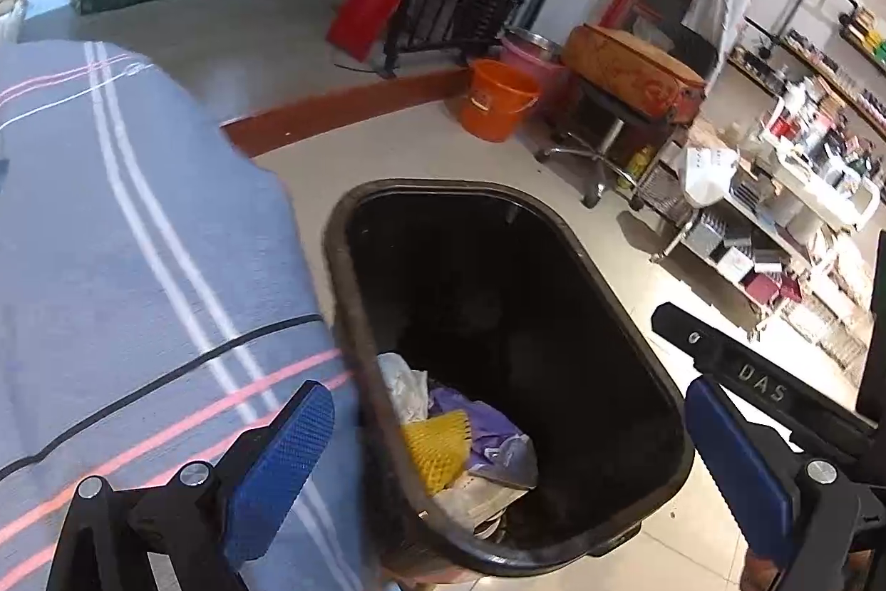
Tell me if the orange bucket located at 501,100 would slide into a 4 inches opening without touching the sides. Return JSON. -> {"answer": false}
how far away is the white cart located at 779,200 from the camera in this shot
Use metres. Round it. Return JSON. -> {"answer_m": 1.41}
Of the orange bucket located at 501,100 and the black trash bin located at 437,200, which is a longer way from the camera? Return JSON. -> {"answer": "orange bucket"}
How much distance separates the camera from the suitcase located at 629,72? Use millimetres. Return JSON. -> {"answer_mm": 1379}
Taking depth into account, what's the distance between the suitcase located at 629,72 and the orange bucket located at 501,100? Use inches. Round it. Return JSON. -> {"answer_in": 19}
